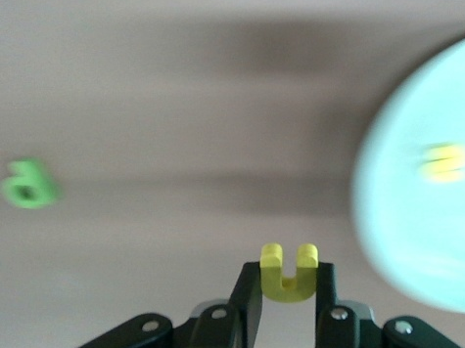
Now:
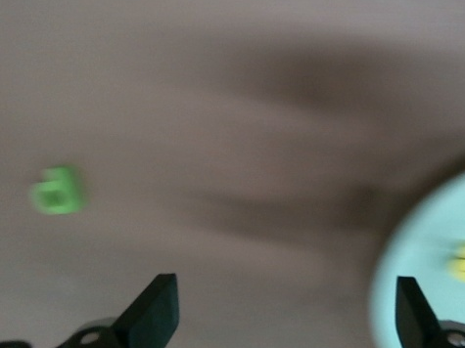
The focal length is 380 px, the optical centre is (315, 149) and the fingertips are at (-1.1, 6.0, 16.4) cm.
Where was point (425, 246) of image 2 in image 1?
[400, 157]
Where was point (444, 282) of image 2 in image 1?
[425, 188]
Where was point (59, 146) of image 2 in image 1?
[19, 138]
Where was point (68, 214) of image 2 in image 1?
[45, 207]
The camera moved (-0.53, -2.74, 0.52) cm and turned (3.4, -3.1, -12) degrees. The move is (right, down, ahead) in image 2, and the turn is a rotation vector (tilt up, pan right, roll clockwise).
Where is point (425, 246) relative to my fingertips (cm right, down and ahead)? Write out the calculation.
In image 1: (400, 157)
Lens distortion: small
With the camera's turn undone = (400, 157) rotated by (-3.4, 3.1, 12) degrees = (416, 200)
Parallax in y = 200 − 246 = -46 px
Pixels from centre = 200 − 149 = 51 px
Depth = (focal length × move down − pixels from centre × move ahead) / parallax = (380 × (-2.74) − 51 × 0.52) / (-46) = (-1041.2 − 26.52) / (-46) = -1067.72 / (-46) = 23.2 cm
Right of the camera = (x − centre x) × depth / focal length = (425 − 315) × 23.2 / 380 = 6.7 cm
Down from the camera = (y − centre y) × depth / focal length = (246 − 149) × 23.2 / 380 = 5.9 cm
From the fingertips = (right, down, depth) − fingertips = (6.7, 5.9, 23.2) − (-1.1, 6.0, 16.4) = (7.8, -0.1, 6.8) cm
Between the fingers? no
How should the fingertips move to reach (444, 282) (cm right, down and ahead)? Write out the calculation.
In image 1: (425, 188)
Lens distortion: small
With the camera's turn undone = (425, 188) rotated by (-3.4, 3.1, 12) degrees = (435, 237)
Parallax in y = 237 − 282 = -45 px
Pixels from centre = 237 − 149 = 88 px
Depth = (focal length × move down − pixels from centre × move ahead) / parallax = (380 × (-2.74) − 88 × 0.52) / (-45) = (-1041.2 − 45.76) / (-45) = -1086.96 / (-45) = 24.2 cm
Right of the camera = (x − centre x) × depth / focal length = (444 − 315) × 24.2 / 380 = 8.2 cm
Down from the camera = (y − centre y) × depth / focal length = (282 − 149) × 24.2 / 380 = 8.5 cm
From the fingertips = (right, down, depth) − fingertips = (8.2, 8.5, 24.2) − (-1.1, 6.0, 16.4) = (9.3, 2.5, 7.8) cm
Between the fingers? no
